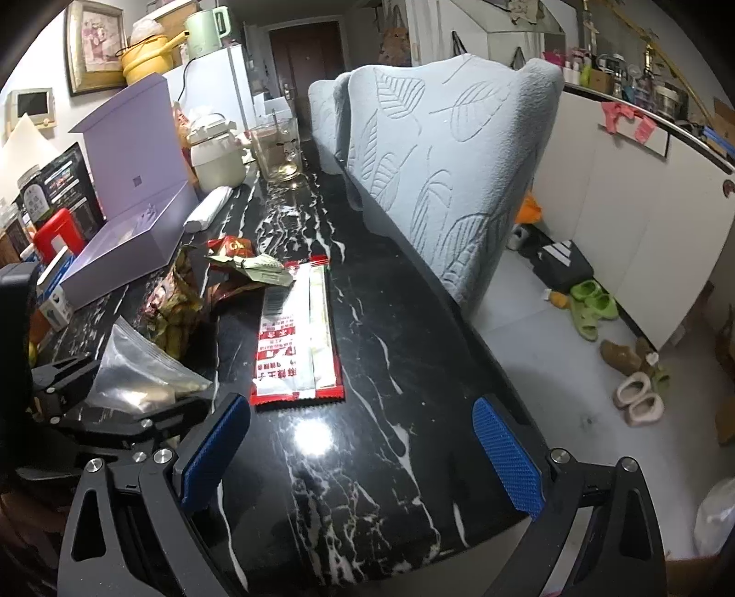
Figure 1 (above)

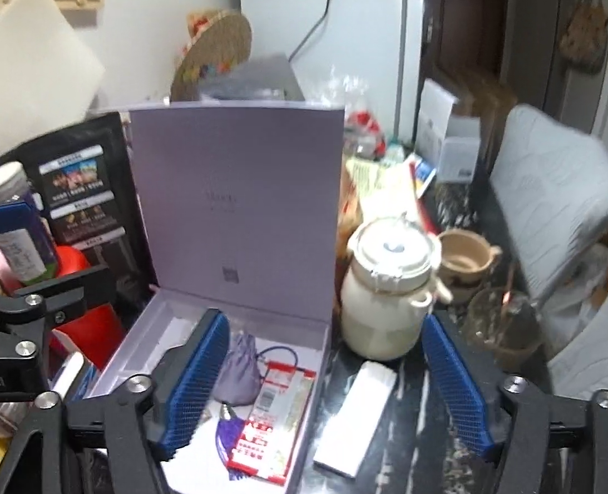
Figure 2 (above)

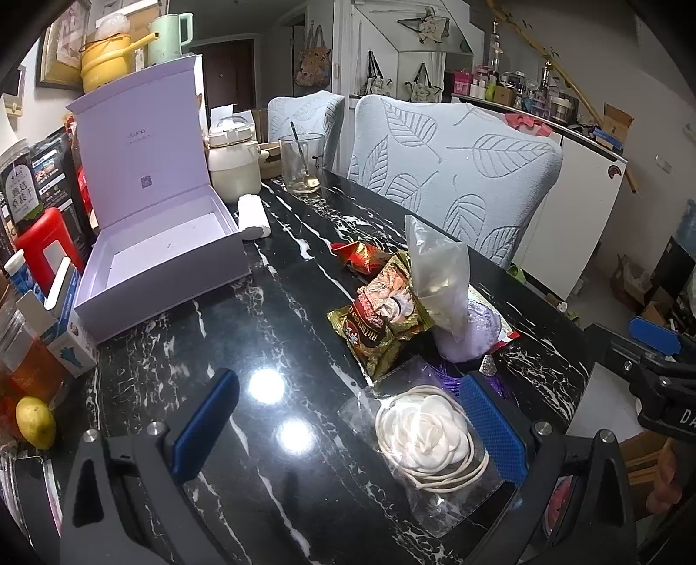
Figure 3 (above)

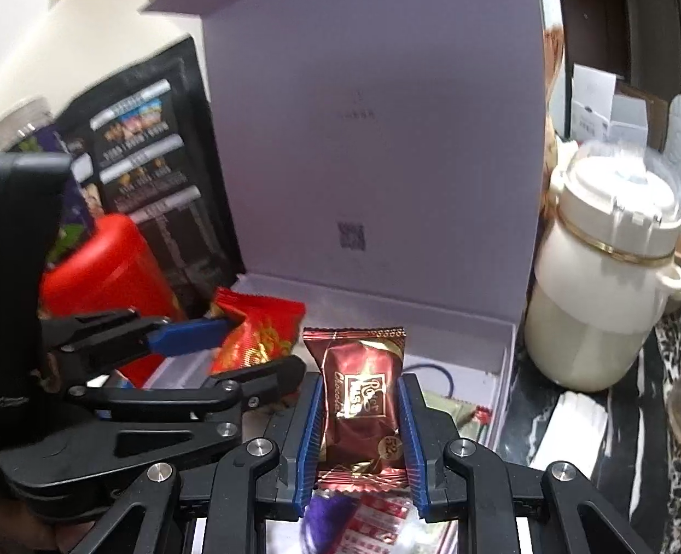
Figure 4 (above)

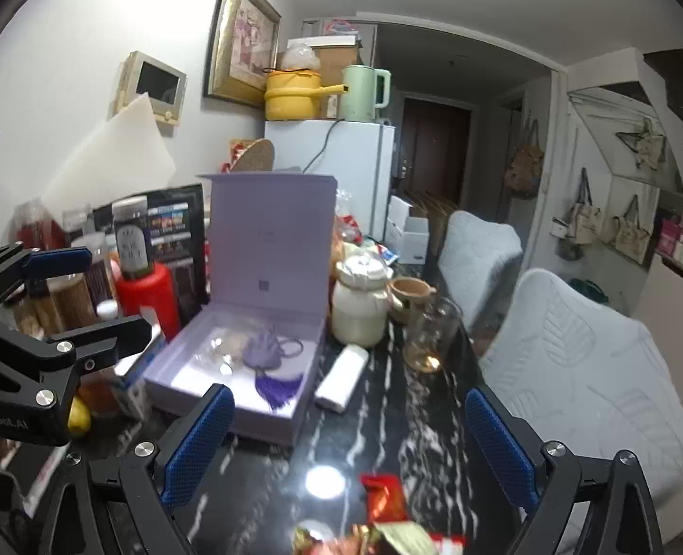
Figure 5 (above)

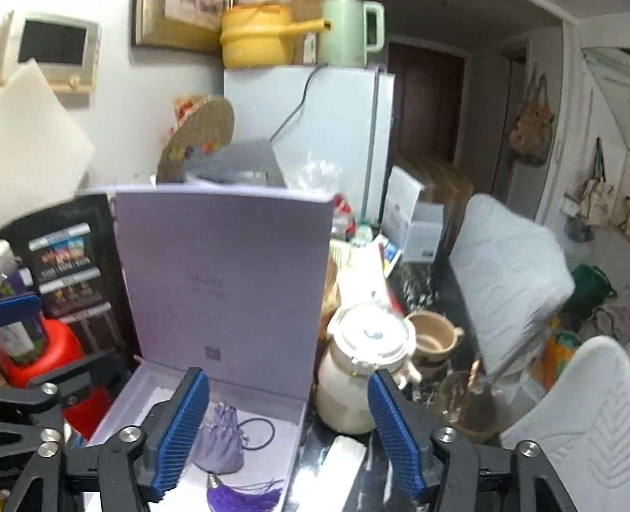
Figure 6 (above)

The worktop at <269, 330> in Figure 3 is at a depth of 239 millimetres.
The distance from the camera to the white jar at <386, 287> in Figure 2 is 303 millimetres.
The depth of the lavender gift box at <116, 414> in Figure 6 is 262 millimetres.
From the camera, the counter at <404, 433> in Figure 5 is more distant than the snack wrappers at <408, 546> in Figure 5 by 170 millimetres.
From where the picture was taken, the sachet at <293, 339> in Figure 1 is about 184 millimetres away.
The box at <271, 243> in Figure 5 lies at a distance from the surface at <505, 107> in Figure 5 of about 3218 millimetres.
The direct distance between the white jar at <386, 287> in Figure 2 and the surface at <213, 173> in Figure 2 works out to 189 millimetres.
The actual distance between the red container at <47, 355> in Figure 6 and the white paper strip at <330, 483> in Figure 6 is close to 326 millimetres.
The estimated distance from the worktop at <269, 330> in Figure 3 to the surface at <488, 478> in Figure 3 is 223 millimetres.
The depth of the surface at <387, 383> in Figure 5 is 429 millimetres.
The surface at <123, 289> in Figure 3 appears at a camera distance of 204 millimetres.
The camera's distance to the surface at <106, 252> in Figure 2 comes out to 371 millimetres.
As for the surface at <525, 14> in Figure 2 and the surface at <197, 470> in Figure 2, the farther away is the surface at <525, 14> in Figure 2.
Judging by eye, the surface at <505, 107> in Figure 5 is 2391 millimetres from the camera.
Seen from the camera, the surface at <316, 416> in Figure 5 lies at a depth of 361 millimetres.
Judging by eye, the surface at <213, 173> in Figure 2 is 302 millimetres from the camera.
